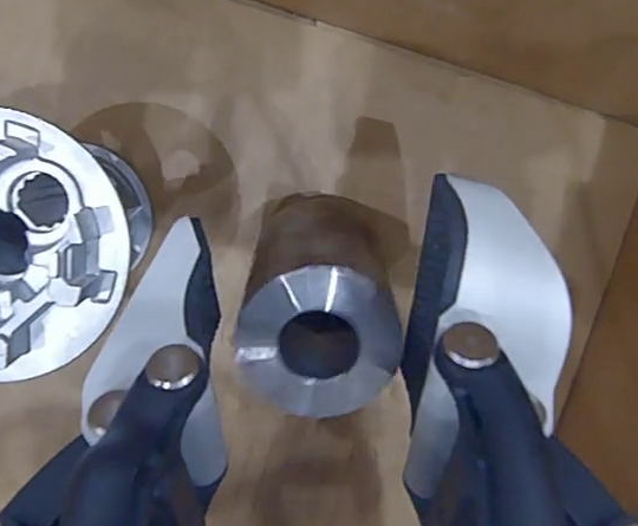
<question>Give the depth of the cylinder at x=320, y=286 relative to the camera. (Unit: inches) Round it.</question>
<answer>4 inches from the camera.</answer>
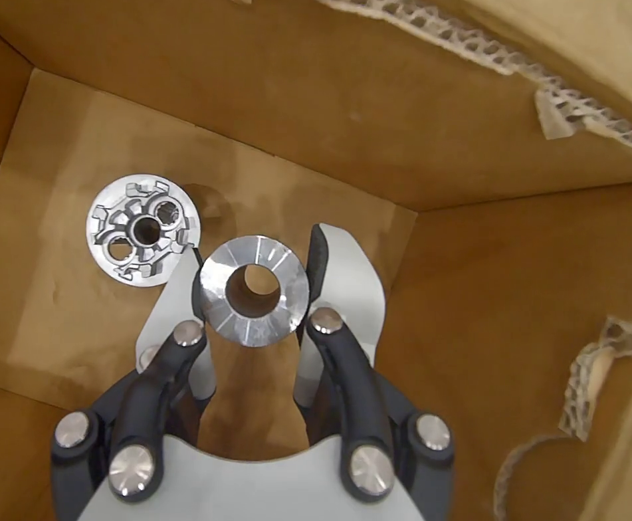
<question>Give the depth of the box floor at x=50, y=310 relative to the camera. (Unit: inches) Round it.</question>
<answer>8 inches from the camera.</answer>
